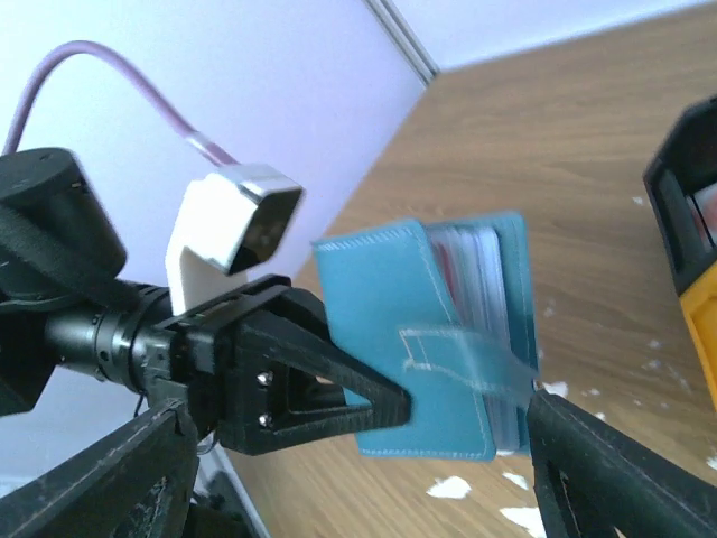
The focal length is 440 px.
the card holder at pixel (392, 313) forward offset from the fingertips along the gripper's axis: 3.0 in
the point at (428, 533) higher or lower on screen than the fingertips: lower
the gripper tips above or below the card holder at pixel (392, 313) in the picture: below
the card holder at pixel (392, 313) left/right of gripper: right
